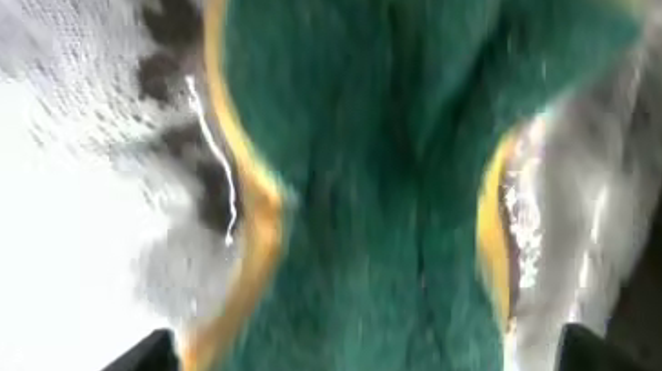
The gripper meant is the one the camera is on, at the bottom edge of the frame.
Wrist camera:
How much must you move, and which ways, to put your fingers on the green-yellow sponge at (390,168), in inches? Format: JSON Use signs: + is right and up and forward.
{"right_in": 0.1, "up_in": 0.9, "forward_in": 0.9}
